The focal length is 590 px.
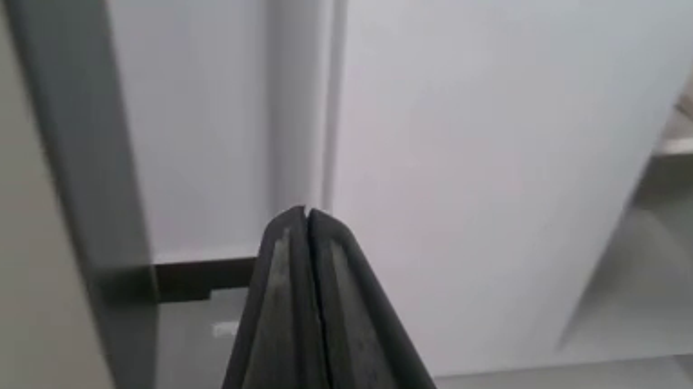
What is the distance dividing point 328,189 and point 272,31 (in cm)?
25.9

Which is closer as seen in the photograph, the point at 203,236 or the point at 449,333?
the point at 449,333

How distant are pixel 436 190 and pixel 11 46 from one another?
30.2 centimetres

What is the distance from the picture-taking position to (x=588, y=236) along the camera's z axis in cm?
52.2

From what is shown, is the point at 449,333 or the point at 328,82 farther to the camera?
the point at 449,333

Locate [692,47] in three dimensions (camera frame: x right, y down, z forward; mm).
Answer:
(223, -94, 435)

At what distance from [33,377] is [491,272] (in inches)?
16.35

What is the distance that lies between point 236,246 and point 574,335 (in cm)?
42.2

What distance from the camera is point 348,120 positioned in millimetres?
406

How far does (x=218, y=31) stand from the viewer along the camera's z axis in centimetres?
63.1

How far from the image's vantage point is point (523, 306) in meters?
0.561

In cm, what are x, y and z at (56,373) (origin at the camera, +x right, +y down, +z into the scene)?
(-26.0, 16.0, 49.0)

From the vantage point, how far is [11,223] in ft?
1.290

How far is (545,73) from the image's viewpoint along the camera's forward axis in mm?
420

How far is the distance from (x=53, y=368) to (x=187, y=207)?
30.0 centimetres

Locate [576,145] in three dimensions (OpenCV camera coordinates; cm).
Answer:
(16.3, -3.4, 46.2)

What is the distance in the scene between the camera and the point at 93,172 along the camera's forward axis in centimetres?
46.4

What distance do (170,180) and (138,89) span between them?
123 mm

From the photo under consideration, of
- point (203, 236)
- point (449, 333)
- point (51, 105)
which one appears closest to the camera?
point (51, 105)

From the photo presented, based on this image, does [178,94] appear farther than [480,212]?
Yes

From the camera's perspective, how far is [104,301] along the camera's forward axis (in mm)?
463

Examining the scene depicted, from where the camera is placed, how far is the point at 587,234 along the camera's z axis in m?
0.522

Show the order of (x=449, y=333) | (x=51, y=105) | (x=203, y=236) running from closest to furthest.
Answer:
(x=51, y=105) → (x=449, y=333) → (x=203, y=236)
